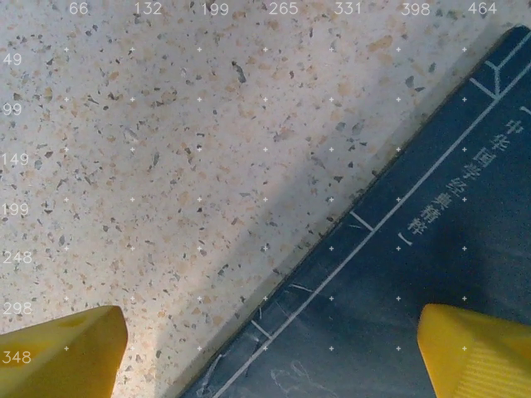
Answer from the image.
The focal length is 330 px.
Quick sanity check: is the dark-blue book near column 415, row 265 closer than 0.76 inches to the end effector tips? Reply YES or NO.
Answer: NO
